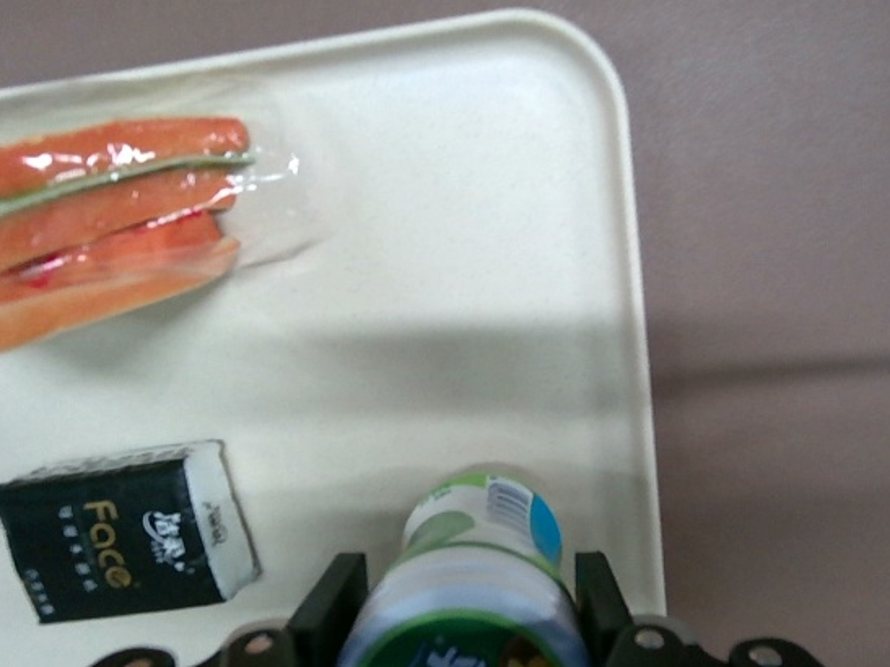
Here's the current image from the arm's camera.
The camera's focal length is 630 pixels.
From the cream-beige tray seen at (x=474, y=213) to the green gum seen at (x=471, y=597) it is 12.5 centimeters.
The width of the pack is 5.3 centimeters.
